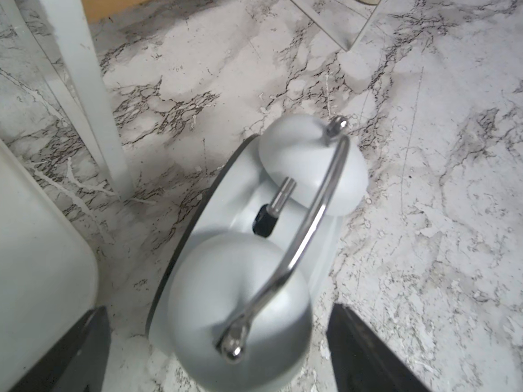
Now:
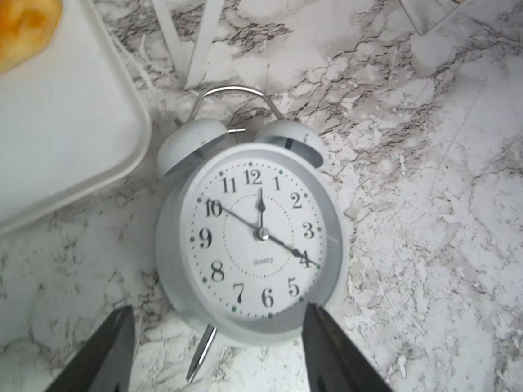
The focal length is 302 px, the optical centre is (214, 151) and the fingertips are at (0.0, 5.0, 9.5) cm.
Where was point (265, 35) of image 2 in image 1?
[193, 110]
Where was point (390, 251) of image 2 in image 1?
[378, 293]
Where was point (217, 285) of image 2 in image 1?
out of view
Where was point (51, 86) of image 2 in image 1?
out of view
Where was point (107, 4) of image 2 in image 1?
[25, 140]
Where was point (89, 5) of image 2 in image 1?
[4, 150]
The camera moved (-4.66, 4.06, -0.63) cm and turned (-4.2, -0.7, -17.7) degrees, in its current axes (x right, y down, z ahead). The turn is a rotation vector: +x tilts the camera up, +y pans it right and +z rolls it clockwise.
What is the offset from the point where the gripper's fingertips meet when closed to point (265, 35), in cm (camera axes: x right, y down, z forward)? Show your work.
In image 1: (193, 110)
Lens distortion: small
Without the rotation = (193, 110) rotated by (4.2, 0.7, 17.7) degrees = (213, 84)
Shift in x = 213 - 265 = -52 px
Pixels from centre = 213 - 214 = -1 px
Depth = (focal length * move right - pixels from centre * move ahead) / shift = (302 * (-4.66) - (-1) * (-0.63)) / (-52) = (-1407.32 - 0.63) / (-52) = -1407.95 / (-52) = 27.1 cm
Right of the camera ~ 4.6 cm
Down from the camera ~ -9.8 cm
Offset = (right, down, depth) - fingertips = (4.6, -9.8, 27.1) - (0.0, 5.0, 9.5) = (4.6, -14.8, 17.6) cm
Would closing now pinch that exact spot? no
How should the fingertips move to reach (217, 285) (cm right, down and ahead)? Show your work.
In image 1: out of view, so can't triangulate
Depth by eye ~ 14.7 cm
Right of the camera ~ 0.2 cm
Down from the camera ~ 6.1 cm
Offset = (right, down, depth) - fingertips = (0.2, 6.1, 14.7) - (0.0, 5.0, 9.5) = (0.2, 1.1, 5.2) cm
Would closing now pinch that exact spot? no
